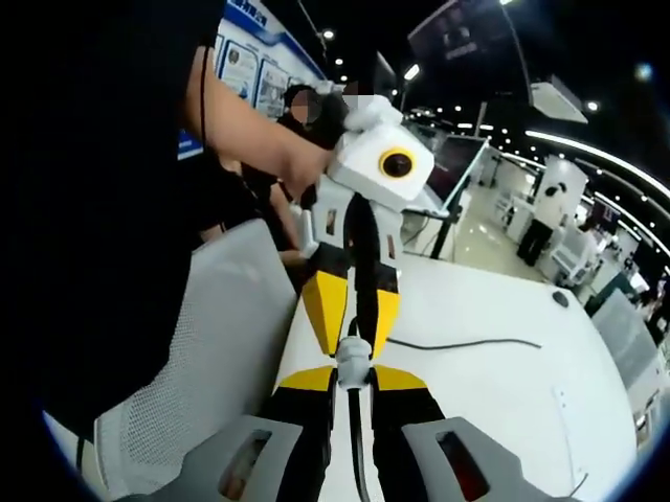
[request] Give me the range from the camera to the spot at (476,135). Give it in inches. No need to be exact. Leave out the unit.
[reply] 20
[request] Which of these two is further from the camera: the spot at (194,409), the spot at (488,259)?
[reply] spot at (488,259)
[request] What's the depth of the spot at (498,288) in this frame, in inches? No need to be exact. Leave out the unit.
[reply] 22
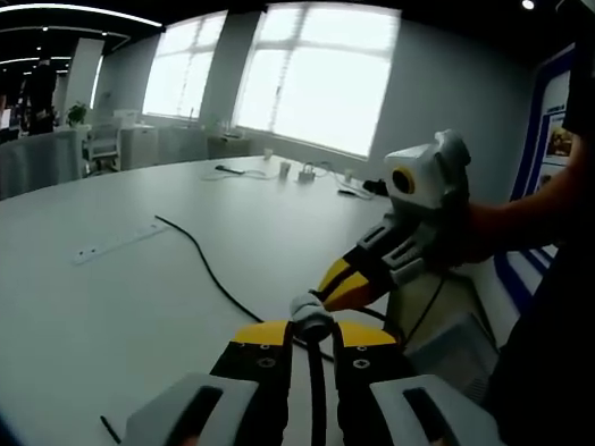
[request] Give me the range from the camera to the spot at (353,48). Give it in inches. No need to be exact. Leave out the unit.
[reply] 79
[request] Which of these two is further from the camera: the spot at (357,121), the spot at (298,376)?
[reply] spot at (357,121)
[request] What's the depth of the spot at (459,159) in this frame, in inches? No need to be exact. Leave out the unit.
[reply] 7
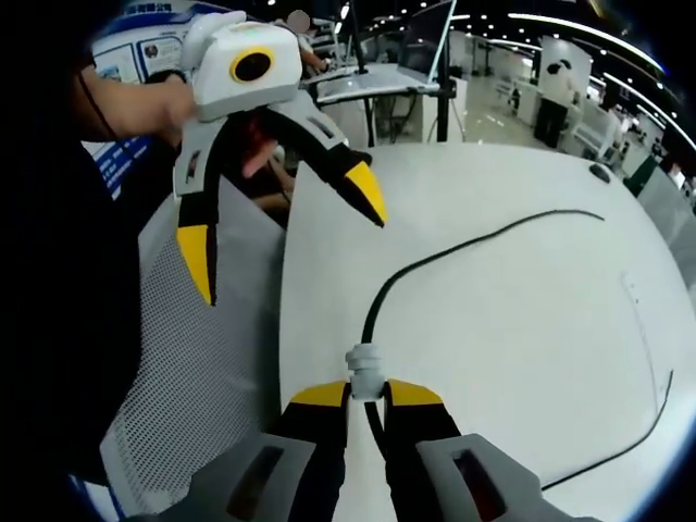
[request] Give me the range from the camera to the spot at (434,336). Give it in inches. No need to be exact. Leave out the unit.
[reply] 9
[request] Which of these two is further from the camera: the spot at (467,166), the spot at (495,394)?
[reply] spot at (467,166)
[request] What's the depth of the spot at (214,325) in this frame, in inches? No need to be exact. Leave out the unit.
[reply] 8
